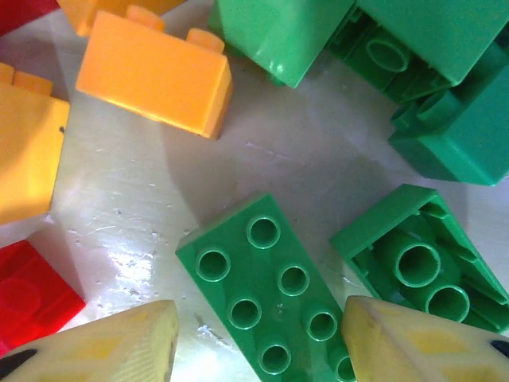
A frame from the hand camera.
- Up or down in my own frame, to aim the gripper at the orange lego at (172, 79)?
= up
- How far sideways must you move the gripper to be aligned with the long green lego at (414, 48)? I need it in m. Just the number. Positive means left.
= -0.035
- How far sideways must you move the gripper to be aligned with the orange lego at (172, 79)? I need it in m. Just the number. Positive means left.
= 0.021
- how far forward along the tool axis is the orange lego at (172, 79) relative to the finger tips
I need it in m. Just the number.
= 0.007
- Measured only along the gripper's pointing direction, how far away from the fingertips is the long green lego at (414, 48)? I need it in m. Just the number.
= 0.011
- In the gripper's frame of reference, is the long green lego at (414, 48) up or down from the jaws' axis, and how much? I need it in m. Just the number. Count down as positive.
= -0.072
